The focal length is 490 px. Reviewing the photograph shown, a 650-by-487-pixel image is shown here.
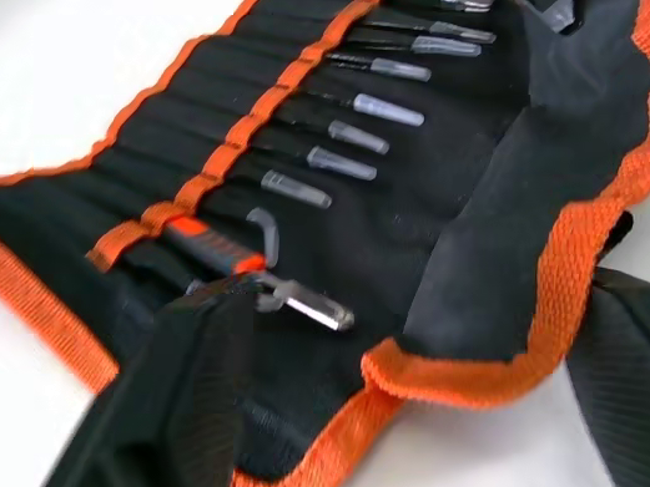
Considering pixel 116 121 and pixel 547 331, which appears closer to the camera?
pixel 547 331

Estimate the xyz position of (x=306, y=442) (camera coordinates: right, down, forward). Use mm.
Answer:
(-4, 44, 108)

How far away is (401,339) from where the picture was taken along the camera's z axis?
109mm

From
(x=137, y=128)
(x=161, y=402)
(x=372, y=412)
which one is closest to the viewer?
(x=161, y=402)

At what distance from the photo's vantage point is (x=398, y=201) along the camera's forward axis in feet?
0.473

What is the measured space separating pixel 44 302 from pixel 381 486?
10.5 cm

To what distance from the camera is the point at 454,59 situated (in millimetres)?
165

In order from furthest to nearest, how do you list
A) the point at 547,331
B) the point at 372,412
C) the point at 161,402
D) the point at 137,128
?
the point at 137,128
the point at 372,412
the point at 547,331
the point at 161,402

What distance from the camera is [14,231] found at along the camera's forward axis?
0.156 m

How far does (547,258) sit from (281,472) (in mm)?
73

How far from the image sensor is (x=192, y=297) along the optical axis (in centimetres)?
8.4

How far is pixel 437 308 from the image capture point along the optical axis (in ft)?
0.352

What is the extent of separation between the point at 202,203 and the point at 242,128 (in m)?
0.036

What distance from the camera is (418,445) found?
11.3 centimetres

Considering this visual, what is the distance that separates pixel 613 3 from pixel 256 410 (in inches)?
5.43

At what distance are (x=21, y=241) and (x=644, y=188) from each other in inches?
6.66

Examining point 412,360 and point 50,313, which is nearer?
point 412,360

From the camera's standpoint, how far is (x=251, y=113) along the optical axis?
0.183m

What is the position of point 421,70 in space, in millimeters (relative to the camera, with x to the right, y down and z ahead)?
(33, -60, 164)

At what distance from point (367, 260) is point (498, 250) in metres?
0.040

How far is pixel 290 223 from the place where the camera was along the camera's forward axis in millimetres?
148

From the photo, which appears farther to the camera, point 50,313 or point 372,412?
point 50,313

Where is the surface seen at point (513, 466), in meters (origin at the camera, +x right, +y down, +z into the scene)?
(0.040, 0.047, 0.102)
